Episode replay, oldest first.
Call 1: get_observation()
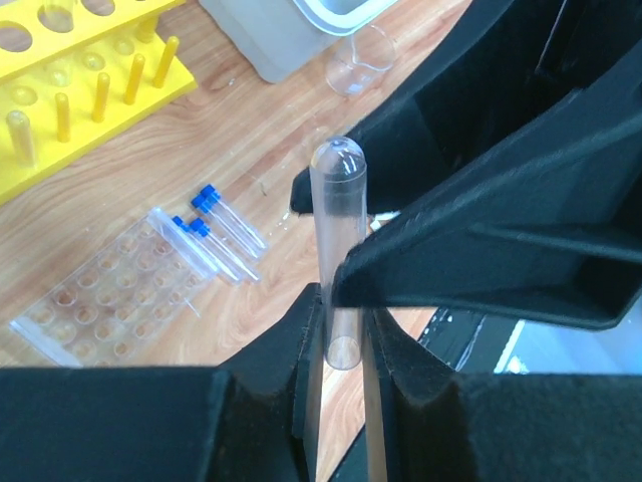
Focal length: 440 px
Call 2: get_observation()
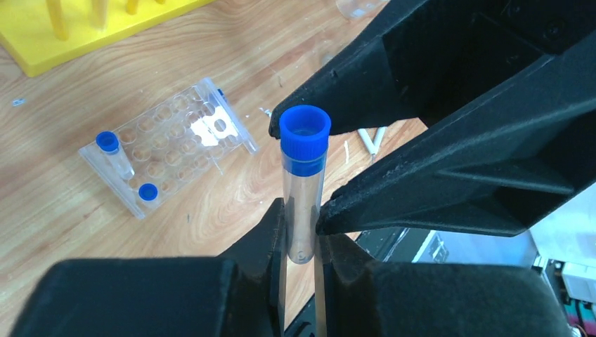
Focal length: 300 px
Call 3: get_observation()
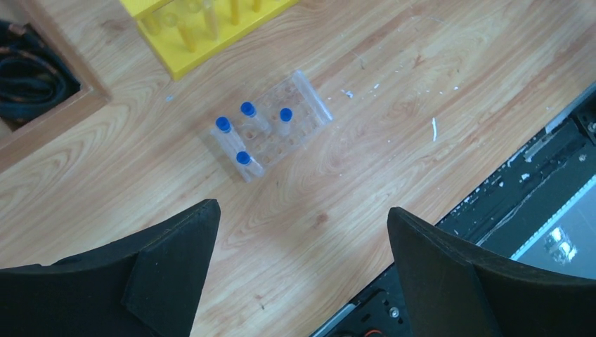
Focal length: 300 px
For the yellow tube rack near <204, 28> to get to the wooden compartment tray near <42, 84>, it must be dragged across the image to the left.
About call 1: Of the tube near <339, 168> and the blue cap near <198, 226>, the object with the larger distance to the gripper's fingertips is the blue cap.
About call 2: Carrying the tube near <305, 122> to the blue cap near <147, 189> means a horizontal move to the left in the frame.
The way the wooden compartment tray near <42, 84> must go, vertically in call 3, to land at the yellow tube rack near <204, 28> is up.
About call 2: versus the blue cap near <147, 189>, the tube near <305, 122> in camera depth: closer
